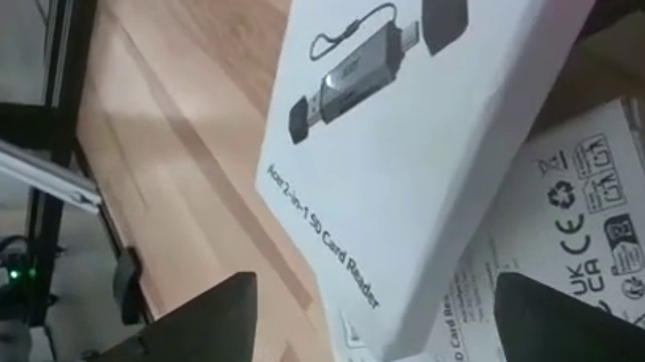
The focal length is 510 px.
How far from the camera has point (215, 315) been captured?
81mm

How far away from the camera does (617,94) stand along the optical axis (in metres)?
0.12

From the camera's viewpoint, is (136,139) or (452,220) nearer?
(452,220)

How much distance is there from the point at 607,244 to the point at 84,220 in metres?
0.48

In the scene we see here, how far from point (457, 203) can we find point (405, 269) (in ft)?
0.07

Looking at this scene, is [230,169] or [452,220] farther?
[230,169]

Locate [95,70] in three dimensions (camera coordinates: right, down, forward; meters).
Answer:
(-0.203, -0.099, 0.465)

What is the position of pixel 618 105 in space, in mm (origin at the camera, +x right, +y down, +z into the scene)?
(64, -16, 110)

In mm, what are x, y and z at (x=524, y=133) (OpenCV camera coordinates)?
(40, -9, 102)

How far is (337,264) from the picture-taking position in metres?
0.14

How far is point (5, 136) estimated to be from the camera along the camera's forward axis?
47.6 centimetres

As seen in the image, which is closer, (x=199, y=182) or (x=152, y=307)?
(x=199, y=182)

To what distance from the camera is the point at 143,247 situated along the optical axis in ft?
1.22

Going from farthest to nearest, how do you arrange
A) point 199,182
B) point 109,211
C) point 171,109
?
point 109,211 > point 171,109 > point 199,182

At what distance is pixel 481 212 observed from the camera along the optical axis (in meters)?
0.11

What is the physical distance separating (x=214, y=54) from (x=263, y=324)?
0.15m

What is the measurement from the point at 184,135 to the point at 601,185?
255 mm

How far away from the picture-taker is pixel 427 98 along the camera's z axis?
0.11 metres

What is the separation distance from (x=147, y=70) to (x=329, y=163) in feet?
0.89

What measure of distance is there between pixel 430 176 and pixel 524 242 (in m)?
0.04

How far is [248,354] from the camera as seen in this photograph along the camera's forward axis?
98mm

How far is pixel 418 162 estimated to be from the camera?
11.2cm

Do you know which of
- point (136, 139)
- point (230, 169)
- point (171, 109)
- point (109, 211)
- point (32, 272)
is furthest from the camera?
point (32, 272)
